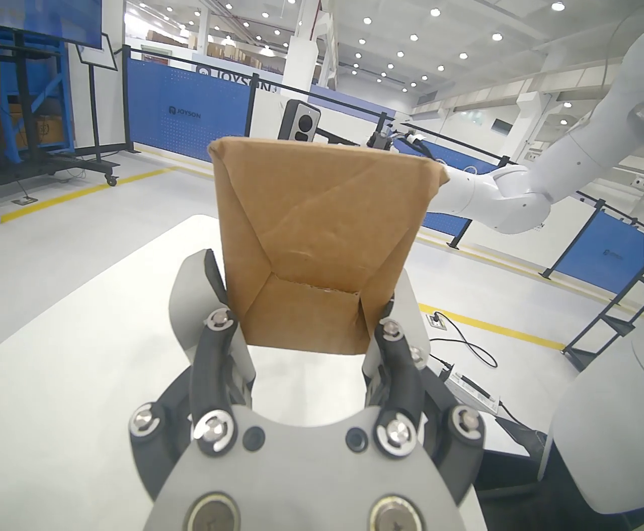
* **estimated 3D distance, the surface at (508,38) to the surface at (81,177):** 19.5 feet
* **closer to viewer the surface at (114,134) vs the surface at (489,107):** the surface at (114,134)
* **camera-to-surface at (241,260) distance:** 0.3 feet
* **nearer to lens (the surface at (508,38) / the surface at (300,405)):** the surface at (300,405)
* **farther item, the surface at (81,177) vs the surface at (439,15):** the surface at (439,15)
